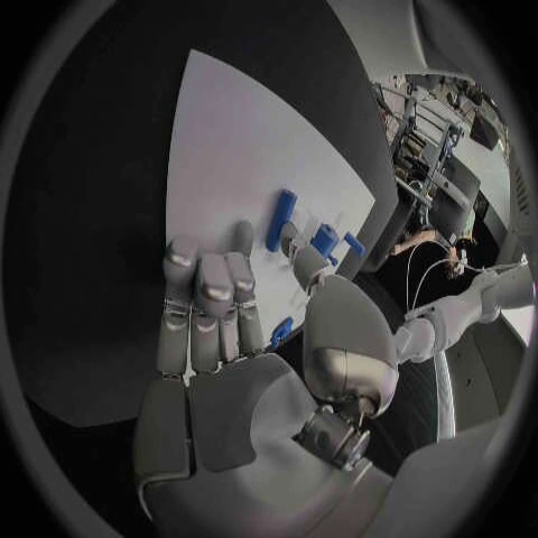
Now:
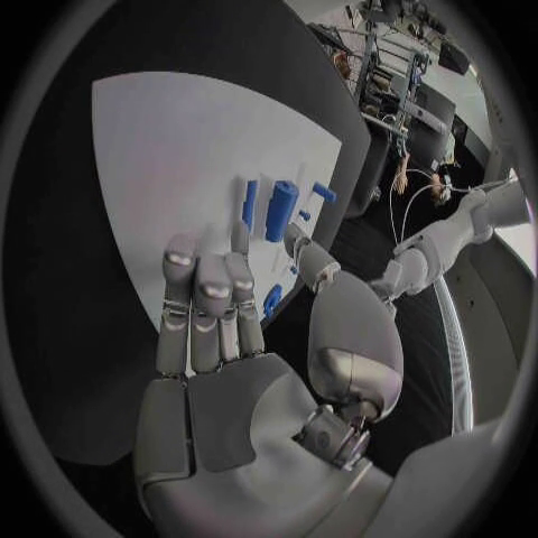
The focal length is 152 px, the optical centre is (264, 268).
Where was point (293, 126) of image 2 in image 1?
[342, 175]
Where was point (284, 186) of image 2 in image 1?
[327, 230]
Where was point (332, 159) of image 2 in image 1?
[365, 213]
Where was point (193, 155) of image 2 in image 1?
[260, 171]
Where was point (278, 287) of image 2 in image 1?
[290, 320]
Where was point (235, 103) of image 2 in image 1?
[306, 139]
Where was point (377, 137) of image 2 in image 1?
[403, 200]
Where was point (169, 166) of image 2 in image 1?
[238, 172]
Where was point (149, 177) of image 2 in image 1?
[217, 174]
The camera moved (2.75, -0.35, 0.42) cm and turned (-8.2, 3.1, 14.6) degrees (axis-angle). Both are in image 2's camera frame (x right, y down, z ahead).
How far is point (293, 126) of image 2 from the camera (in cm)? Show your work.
Same point in image 1: (342, 175)
Lens distortion: too large to triangulate
Depth ≈ 14.8 cm
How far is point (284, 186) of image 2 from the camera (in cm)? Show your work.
Same point in image 1: (327, 230)
Lens distortion: too large to triangulate
Depth ≈ 15.6 cm
